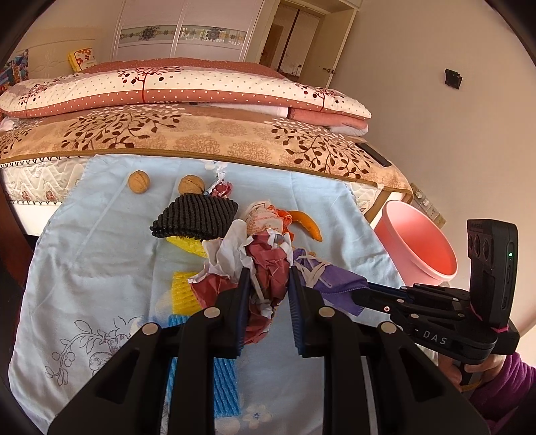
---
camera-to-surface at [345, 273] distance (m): 0.18
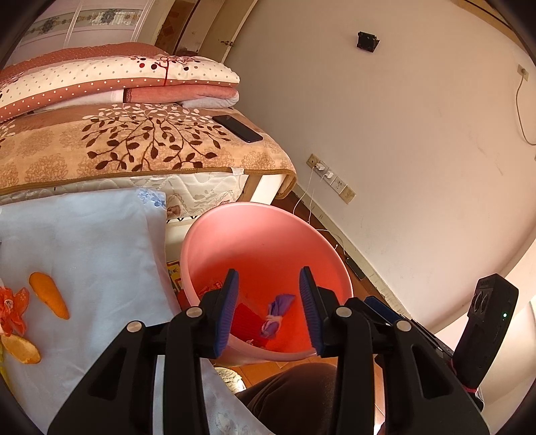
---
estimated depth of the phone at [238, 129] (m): 0.53
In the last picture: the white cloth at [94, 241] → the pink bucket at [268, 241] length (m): 0.27
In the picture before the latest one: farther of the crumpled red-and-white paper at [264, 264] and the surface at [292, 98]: surface at [292, 98]
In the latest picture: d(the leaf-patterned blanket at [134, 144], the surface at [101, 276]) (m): 0.27
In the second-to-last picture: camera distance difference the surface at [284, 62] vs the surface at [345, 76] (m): 0.81
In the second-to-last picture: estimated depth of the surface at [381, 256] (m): 0.29
